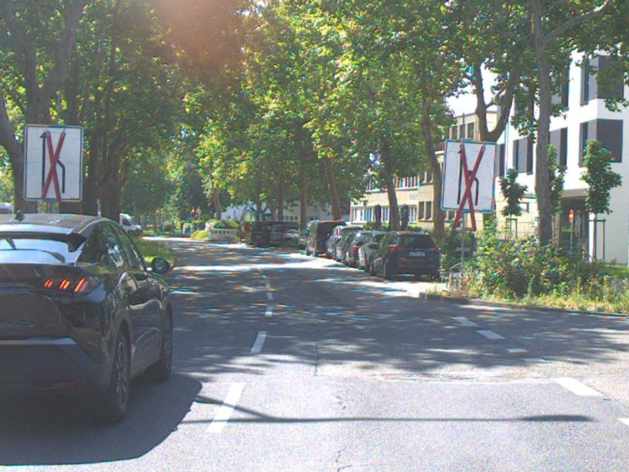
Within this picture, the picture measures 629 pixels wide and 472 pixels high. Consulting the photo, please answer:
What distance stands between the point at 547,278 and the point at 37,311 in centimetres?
1868

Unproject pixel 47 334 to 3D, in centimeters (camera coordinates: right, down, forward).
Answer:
(-185, 66, 841)

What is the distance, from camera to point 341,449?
8457 mm

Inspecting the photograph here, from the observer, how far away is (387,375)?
13120 mm

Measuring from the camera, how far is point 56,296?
28.0ft

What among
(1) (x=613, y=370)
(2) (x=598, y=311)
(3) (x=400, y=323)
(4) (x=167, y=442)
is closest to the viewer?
(4) (x=167, y=442)

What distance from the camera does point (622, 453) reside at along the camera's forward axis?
8239mm

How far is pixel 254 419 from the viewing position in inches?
389

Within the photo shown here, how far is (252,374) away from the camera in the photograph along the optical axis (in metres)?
12.9

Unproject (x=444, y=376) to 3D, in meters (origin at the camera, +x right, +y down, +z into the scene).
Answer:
(1.46, 1.49, 13.15)

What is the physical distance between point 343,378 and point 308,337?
15.6 ft

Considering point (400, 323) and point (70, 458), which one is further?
point (400, 323)

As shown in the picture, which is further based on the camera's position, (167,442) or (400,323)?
(400,323)

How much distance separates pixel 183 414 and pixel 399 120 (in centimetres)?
4505

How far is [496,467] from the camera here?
309 inches

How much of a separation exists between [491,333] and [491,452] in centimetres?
970

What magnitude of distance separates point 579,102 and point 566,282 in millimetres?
37845

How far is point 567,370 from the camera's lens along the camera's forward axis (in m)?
13.4

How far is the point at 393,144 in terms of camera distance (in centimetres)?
5821

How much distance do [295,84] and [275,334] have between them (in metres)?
45.9

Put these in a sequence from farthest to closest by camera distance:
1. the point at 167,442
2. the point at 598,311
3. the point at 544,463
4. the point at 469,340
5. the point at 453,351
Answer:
the point at 598,311, the point at 469,340, the point at 453,351, the point at 167,442, the point at 544,463

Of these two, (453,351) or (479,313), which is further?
(479,313)

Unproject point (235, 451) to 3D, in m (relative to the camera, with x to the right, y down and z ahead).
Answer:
(-0.55, 1.44, 8.44)
